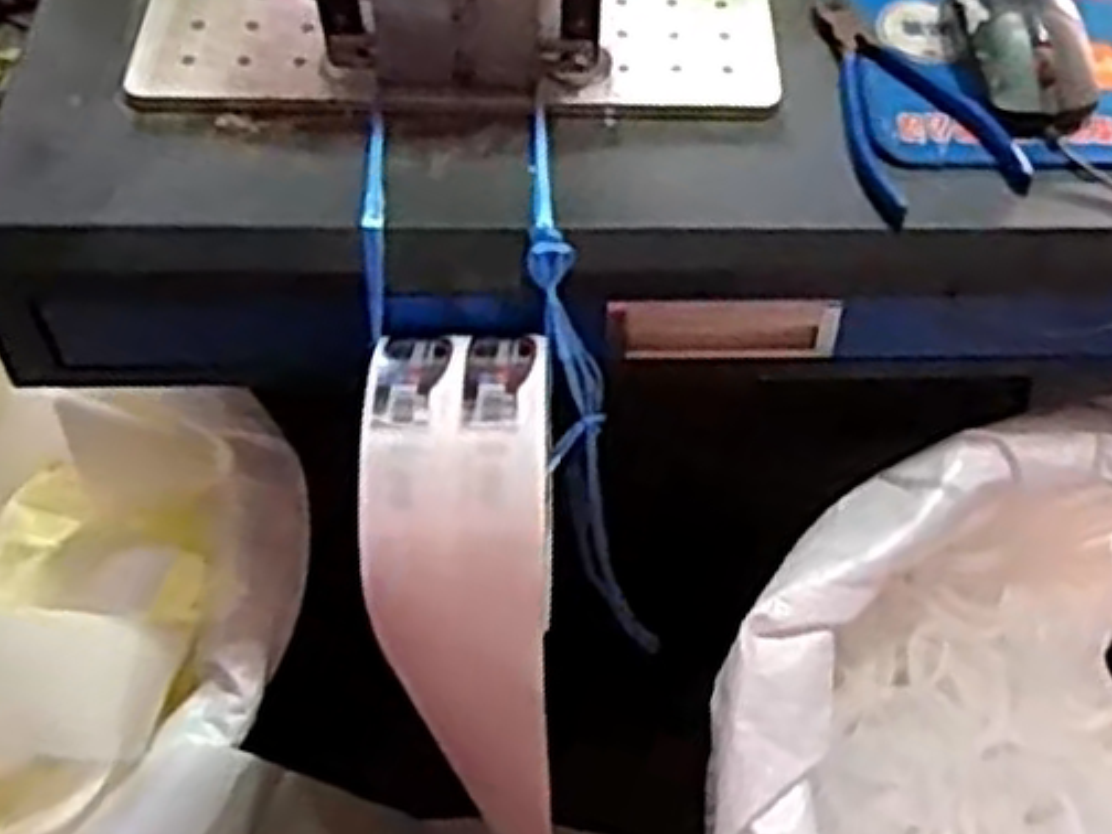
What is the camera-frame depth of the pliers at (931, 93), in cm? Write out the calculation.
Opposite edges: (836, 2), (899, 229)
True span across the view ≈ 11.4 cm
Span in pixels = sqrt((899 - 836)^2 + (229 - 2)^2) = 236 px
Focal length ≈ 1390 px
Distance from the camera = focal length * true span / span in pixels = 1390 * 11.4 / 236 = 67.1 cm
